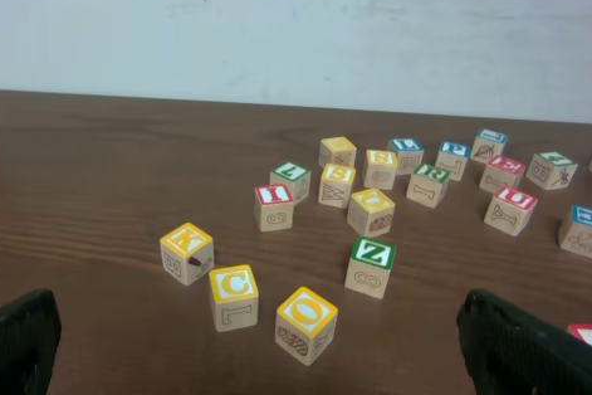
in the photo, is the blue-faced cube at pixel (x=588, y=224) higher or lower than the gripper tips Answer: Higher.
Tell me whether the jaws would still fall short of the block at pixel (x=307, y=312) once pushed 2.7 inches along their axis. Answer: Yes.
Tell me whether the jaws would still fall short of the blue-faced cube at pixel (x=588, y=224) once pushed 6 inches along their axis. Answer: Yes.
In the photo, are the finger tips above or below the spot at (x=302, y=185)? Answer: Below.
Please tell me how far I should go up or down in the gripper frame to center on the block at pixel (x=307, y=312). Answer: 12.3 centimeters down.
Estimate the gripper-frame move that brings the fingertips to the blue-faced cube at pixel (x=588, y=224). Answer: 27.9 centimeters right, 11.9 centimeters down, 21.4 centimeters forward.
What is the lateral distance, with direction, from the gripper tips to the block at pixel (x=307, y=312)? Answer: 3.3 centimeters right.
